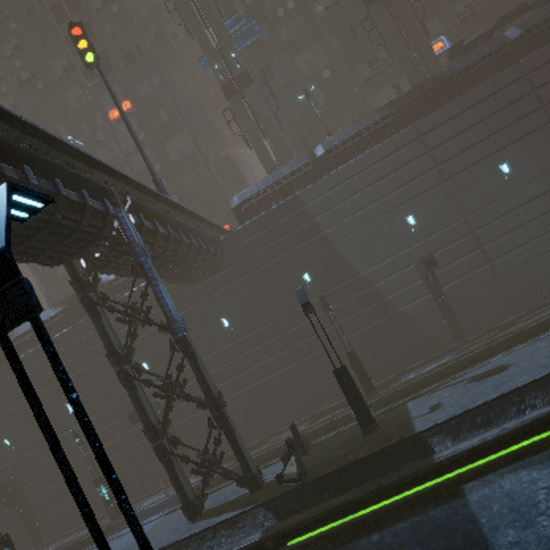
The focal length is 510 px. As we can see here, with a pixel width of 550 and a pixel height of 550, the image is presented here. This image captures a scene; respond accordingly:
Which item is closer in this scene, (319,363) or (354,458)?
(354,458)

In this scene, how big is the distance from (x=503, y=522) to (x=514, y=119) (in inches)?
962

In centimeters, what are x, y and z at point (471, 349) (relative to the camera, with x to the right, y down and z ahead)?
(918, 363, 2375)

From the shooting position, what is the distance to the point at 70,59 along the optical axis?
4716 cm

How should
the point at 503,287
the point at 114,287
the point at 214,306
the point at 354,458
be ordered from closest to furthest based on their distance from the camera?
1. the point at 354,458
2. the point at 503,287
3. the point at 214,306
4. the point at 114,287

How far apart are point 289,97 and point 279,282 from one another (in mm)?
17710

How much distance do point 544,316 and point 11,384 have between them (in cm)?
3213

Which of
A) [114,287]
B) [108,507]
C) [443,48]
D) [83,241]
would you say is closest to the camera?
[83,241]

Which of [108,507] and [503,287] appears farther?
[503,287]

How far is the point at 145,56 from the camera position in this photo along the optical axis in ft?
150

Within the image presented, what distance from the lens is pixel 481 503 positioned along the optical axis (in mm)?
10628

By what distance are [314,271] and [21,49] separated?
35.1m

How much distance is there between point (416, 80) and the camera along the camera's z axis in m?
34.0

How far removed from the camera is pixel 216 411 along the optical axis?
16955mm

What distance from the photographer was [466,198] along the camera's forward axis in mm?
28839

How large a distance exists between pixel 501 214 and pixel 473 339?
703 cm

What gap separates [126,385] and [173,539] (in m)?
5.48

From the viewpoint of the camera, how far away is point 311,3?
42909 millimetres

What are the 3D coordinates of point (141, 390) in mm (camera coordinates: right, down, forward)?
(-4925, 4352, 18200)

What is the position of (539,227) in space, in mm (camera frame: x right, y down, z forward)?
(14011, -2309, 27793)

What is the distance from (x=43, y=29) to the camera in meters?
47.7

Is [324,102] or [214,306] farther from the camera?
[324,102]

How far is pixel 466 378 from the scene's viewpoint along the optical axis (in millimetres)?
18260
